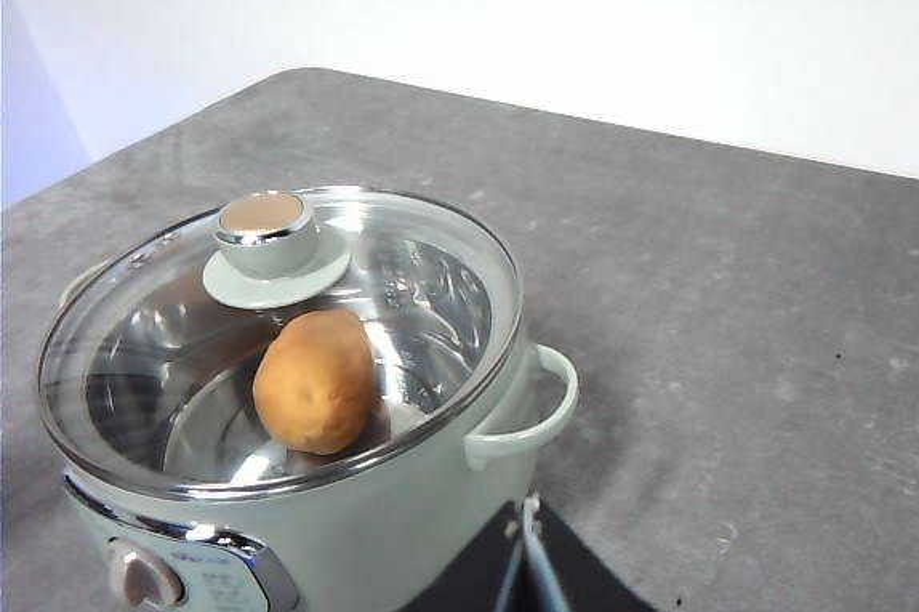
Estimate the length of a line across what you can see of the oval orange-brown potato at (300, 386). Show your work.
Real size ≈ 6.7 cm
Edge pixels: (254, 394), (377, 373)
Size in the image = √((377 − 254)² + (394 − 373)²) = 125 px
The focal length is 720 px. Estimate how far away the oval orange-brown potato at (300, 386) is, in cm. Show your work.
Depth = focal length × real size / size in the image = 720 × 6.7 / 125 = 38.6 cm
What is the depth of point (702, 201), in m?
0.692
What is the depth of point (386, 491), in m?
0.311
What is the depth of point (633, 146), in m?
0.783
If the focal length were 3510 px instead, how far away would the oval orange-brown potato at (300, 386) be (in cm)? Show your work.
Depth = focal length × real size / size in the image = 3510 × 6.7 / 125 = 188.1 cm
